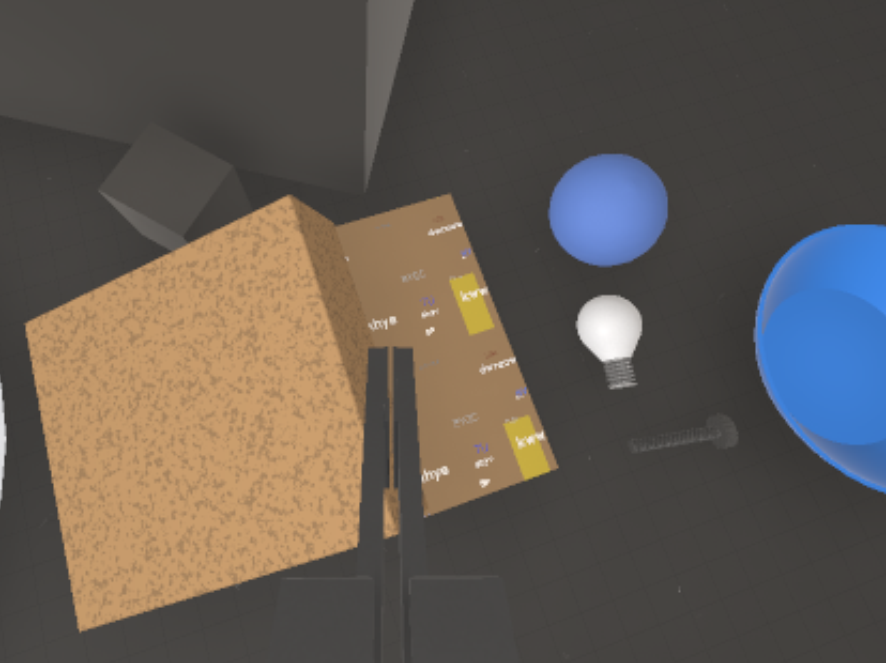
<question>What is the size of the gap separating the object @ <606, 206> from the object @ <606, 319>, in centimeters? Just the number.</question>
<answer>1.3</answer>
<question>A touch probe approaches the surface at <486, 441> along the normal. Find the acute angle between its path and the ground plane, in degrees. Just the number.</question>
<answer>90</answer>
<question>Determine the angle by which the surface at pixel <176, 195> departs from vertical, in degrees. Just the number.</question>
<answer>90</answer>
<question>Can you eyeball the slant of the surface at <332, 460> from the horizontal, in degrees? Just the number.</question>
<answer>22</answer>
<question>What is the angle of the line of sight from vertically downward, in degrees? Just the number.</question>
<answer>15</answer>
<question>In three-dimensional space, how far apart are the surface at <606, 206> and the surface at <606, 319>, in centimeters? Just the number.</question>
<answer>4.8</answer>
